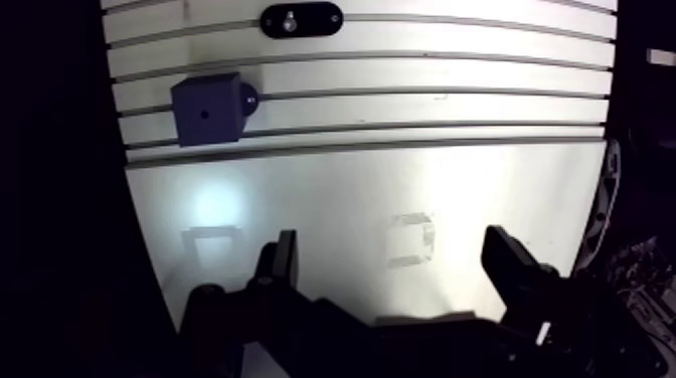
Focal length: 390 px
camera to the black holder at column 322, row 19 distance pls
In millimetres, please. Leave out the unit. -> 449
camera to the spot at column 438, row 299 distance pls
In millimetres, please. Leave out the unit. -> 665
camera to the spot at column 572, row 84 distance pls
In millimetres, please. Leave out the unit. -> 512
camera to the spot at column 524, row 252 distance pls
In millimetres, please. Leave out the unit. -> 139
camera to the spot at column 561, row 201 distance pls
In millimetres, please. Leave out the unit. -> 594
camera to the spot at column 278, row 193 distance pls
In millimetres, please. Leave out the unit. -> 550
